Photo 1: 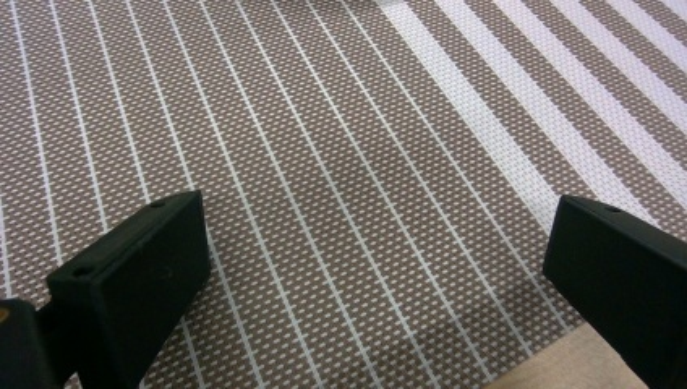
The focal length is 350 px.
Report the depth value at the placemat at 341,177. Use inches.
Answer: 4.3 in
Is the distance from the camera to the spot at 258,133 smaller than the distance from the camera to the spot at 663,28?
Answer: yes
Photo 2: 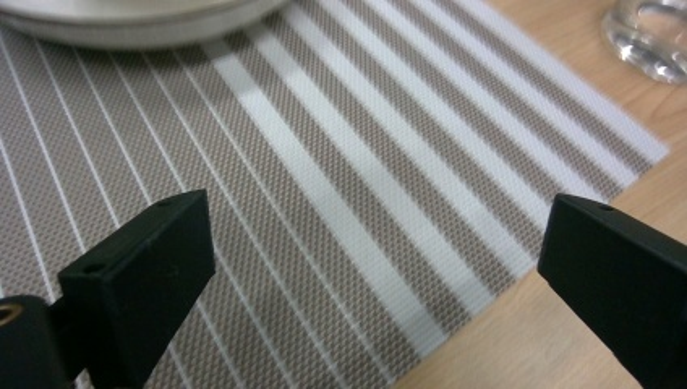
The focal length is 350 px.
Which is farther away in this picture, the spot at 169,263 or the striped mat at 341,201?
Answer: the striped mat at 341,201
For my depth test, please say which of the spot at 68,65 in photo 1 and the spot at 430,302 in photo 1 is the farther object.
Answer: the spot at 68,65 in photo 1
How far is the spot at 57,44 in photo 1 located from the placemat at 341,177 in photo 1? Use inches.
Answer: 4.5 in
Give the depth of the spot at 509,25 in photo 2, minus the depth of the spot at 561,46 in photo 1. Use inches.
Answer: 2.2 in
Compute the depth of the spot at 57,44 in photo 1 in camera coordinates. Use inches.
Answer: 5.0 in
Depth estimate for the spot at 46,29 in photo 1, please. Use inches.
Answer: 5.1 in
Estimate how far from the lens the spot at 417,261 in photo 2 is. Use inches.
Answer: 5.0 in
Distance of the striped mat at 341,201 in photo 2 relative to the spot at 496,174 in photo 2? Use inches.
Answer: 2.6 in
